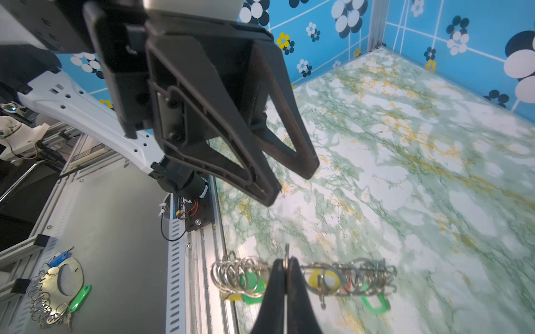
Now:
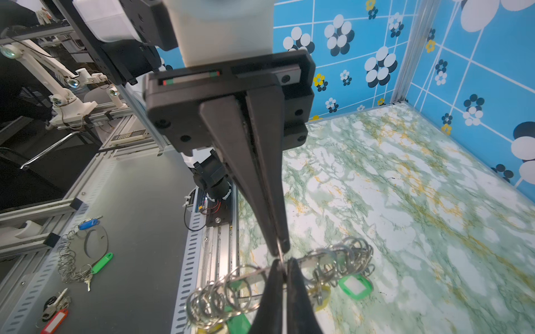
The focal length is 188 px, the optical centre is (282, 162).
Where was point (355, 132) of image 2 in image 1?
[334, 91]
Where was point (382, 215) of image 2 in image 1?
[375, 175]
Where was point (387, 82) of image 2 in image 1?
[360, 27]
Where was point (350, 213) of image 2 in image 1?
[340, 180]
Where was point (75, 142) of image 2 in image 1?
[44, 173]
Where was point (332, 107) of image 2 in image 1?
[305, 70]
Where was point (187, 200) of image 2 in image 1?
[163, 208]
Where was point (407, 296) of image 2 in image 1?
[412, 256]
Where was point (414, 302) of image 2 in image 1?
[421, 261]
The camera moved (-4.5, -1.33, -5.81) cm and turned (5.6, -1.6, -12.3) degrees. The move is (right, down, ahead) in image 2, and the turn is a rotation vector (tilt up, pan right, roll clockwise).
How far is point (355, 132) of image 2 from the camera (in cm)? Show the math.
Same point in image 1: (334, 91)
Lens distortion: small
With the camera's turn undone = (334, 91) rotated by (-5.6, 1.6, 12.3) degrees = (350, 123)
Disparity in y = 123 - 132 = -9 px, too small to triangulate
Estimated depth ≈ 67.9 cm
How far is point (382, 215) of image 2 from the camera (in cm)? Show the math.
Same point in image 1: (375, 175)
Lens distortion: small
With the camera's turn undone = (375, 175) rotated by (-5.6, 1.6, 12.3) degrees = (376, 215)
Disparity in x = 376 - 382 = -6 px, too small to triangulate
Estimated depth ≈ 46.5 cm
